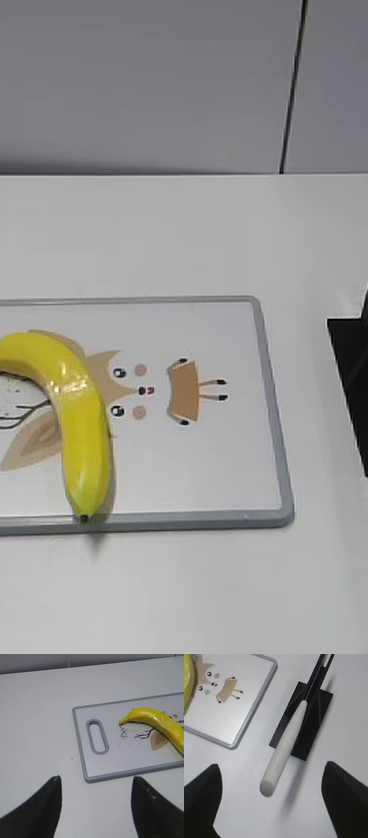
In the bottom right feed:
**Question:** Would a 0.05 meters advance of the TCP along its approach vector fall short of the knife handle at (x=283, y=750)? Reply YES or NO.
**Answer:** YES

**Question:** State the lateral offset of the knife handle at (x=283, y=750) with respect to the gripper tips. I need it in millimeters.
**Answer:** That's 14 millimeters right.

